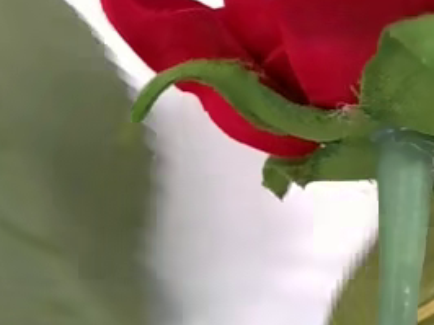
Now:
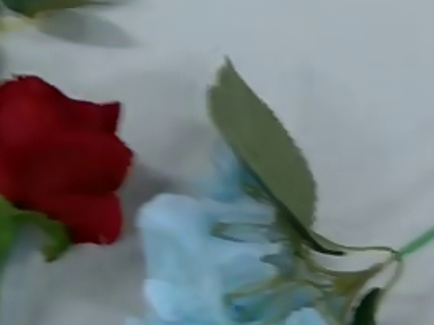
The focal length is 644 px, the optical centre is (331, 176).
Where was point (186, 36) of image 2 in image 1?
out of view
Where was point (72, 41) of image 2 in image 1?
out of view
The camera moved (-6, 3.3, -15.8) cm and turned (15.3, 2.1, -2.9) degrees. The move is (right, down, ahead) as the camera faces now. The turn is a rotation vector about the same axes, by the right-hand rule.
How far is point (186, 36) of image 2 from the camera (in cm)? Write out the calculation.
In image 1: out of view, so can't triangulate
Depth ≈ 38.9 cm
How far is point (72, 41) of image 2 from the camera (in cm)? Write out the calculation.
In image 1: out of view, so can't triangulate
Depth ≈ 39.0 cm
